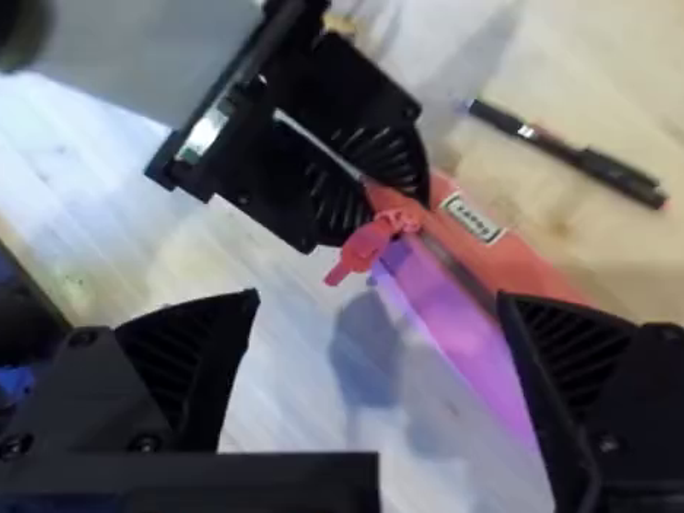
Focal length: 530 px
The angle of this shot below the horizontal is 73 degrees.
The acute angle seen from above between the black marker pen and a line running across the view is 30 degrees.
